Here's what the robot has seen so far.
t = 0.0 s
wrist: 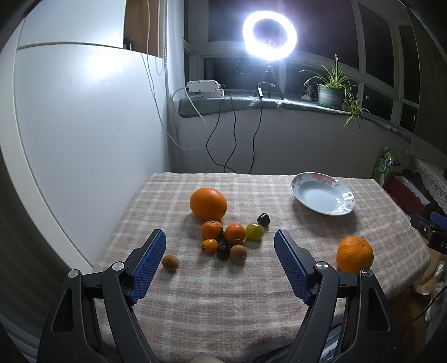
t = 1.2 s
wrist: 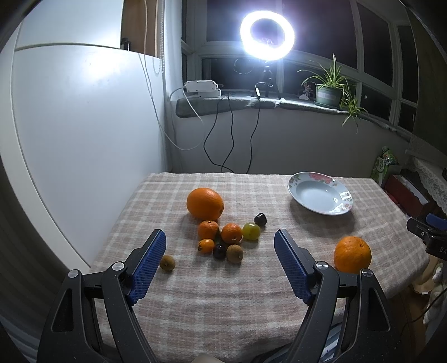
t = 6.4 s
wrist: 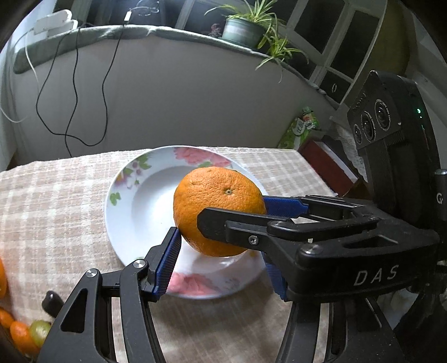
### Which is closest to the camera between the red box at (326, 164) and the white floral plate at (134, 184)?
the white floral plate

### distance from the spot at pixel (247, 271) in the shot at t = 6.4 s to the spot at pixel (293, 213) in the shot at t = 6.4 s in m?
about 0.07 m

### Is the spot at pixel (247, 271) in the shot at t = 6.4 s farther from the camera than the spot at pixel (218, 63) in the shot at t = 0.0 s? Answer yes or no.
no

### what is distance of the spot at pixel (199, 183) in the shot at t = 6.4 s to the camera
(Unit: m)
about 0.12 m

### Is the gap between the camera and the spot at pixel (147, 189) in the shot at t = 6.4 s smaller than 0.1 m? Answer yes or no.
no

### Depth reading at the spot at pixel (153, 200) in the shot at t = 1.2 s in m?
about 0.40 m

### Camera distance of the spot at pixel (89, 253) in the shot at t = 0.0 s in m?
about 0.24 m

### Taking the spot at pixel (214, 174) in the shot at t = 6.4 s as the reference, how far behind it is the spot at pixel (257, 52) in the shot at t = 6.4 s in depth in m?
about 0.32 m

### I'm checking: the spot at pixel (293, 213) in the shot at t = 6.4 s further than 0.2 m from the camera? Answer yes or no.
no

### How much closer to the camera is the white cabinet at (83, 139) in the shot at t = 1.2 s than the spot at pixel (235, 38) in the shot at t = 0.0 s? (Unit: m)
0.78 m

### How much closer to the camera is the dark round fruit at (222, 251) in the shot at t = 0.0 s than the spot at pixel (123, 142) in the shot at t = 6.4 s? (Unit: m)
0.22 m

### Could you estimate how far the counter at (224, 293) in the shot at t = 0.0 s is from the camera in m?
about 0.21 m

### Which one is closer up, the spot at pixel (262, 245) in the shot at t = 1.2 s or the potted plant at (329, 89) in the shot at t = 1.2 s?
the spot at pixel (262, 245) in the shot at t = 1.2 s

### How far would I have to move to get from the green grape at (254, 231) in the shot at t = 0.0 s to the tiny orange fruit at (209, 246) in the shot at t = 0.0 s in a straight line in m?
about 0.08 m

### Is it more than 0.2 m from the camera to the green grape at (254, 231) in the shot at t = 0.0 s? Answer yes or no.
yes

